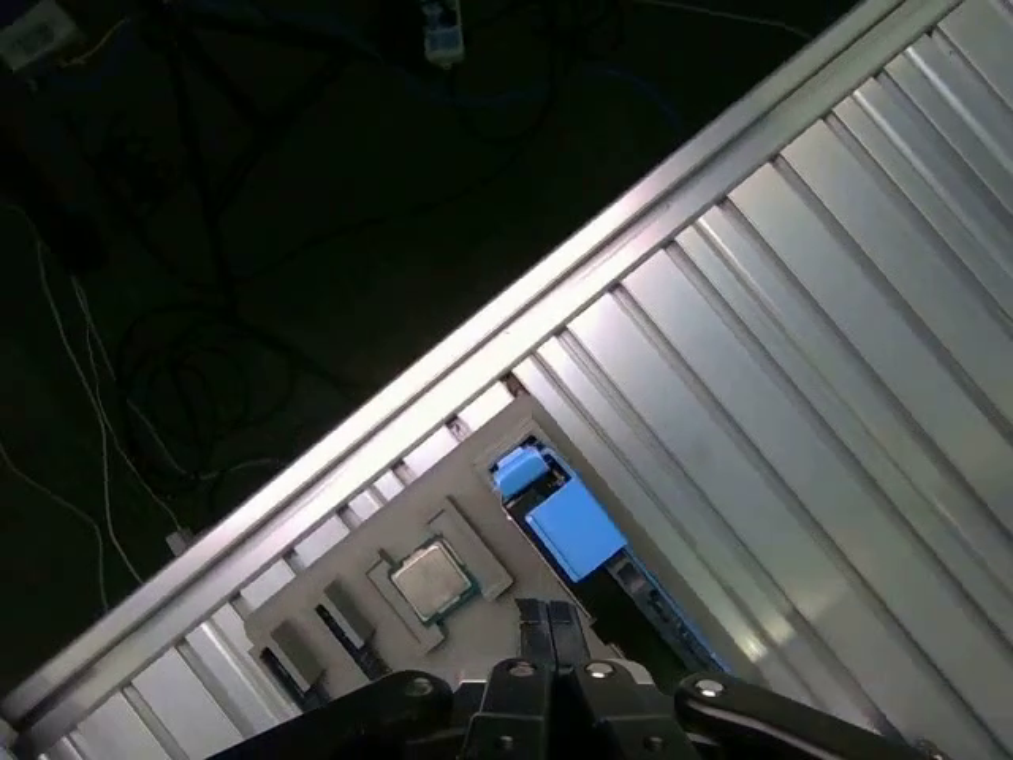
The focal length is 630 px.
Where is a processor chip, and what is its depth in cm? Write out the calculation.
Location: (431, 578)
Edge pixels: (412, 554), (452, 607)
Size in pixels = √((452 − 412)² + (607 − 554)²) = 66 px
Real size ≈ 3.5 cm
Depth = focal length × real size / size in pixels = 630 × 3.5 / 66 = 33.4 cm
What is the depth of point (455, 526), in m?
0.337
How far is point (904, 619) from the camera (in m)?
0.347
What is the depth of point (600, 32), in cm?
122.1
